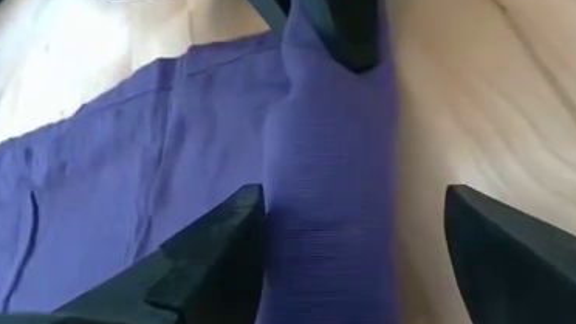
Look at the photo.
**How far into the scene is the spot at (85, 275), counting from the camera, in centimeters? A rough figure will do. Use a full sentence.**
The spot at (85, 275) has a depth from the camera of 23cm.

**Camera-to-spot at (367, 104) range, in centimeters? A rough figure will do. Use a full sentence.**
From the lens, the spot at (367, 104) is about 13cm away.

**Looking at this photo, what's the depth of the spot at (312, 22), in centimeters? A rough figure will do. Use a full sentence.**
In this image, the depth of the spot at (312, 22) is roughly 13cm.

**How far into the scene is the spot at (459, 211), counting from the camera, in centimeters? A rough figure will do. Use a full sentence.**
From the lens, the spot at (459, 211) is about 10cm away.

